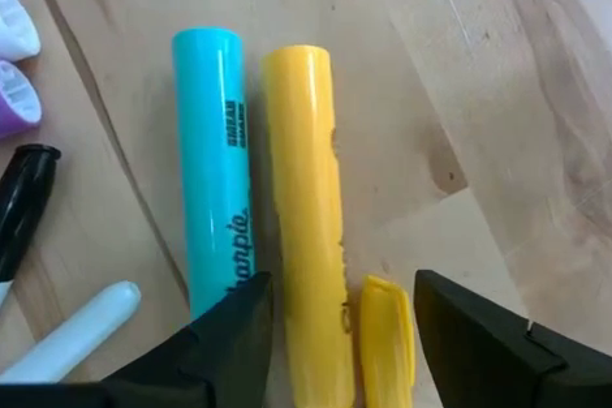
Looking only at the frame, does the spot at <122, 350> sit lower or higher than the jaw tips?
lower
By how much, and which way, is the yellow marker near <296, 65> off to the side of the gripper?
1.5 cm to the left
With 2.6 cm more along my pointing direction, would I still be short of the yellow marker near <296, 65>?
no
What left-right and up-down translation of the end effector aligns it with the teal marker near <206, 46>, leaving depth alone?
3.6 cm to the left; 5.9 cm up
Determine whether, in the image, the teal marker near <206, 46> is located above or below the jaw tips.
above
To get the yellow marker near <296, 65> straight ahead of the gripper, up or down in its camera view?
up
